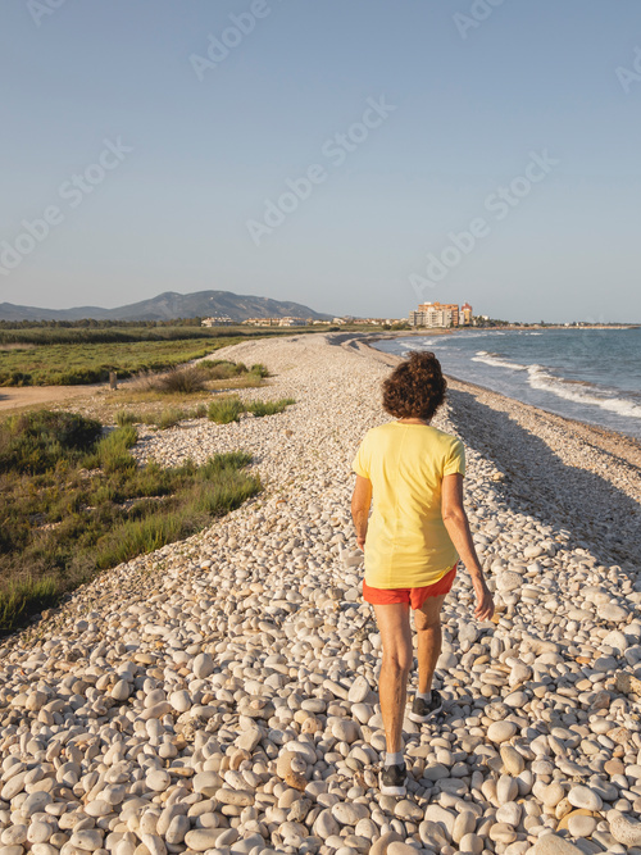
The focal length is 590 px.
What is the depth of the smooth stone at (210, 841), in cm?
295.3
